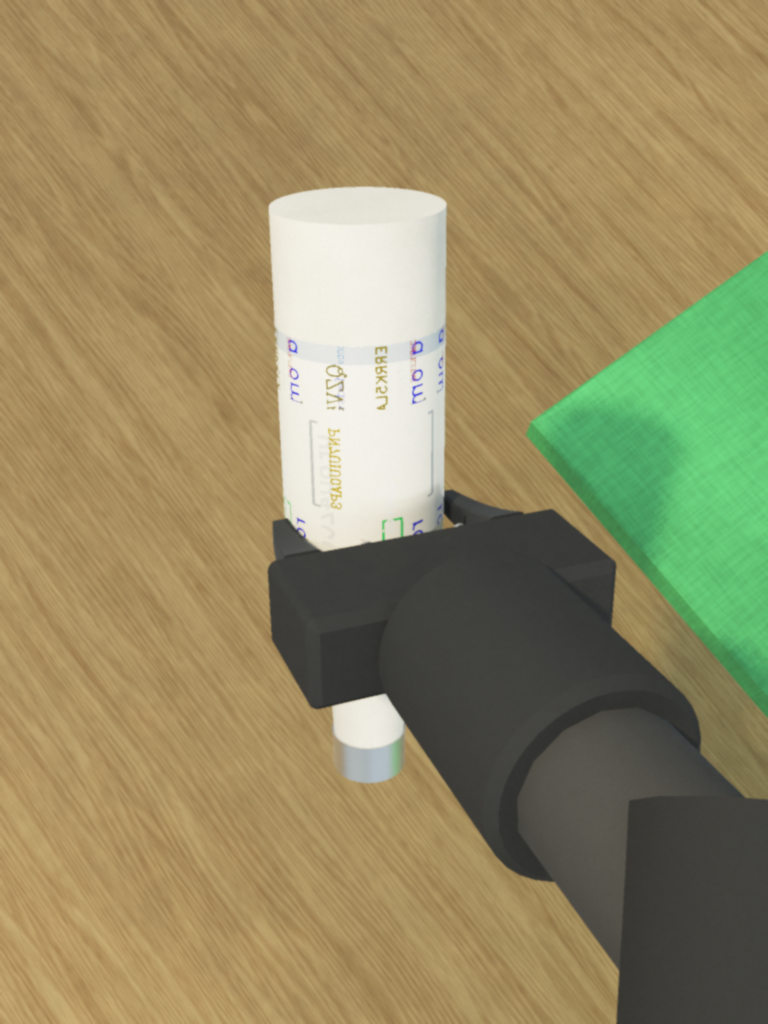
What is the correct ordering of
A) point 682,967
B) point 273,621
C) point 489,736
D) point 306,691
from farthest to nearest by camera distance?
point 273,621, point 306,691, point 489,736, point 682,967

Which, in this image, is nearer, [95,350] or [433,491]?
[433,491]

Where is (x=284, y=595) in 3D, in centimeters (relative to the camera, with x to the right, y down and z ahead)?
(-3.1, 2.6, 38.4)

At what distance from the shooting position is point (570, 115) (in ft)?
6.661

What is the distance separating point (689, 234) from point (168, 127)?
2.798 feet

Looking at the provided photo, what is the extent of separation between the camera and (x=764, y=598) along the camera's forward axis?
84.2 cm

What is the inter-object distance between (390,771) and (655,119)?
1763 mm

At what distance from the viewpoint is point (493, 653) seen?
0.327 m

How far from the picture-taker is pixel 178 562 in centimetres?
175.7

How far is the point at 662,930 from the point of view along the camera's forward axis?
0.811ft

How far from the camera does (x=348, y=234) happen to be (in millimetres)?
391

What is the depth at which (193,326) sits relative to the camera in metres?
1.876

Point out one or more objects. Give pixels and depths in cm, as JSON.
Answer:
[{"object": "bottle", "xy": [361, 393], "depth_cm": 41.4}]

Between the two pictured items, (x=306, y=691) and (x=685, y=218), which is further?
(x=685, y=218)

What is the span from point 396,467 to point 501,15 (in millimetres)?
1863

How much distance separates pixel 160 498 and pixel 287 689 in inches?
13.21

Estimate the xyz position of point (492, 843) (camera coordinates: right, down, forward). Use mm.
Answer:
(28, 85, 316)

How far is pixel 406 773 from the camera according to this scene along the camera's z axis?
167.7 cm
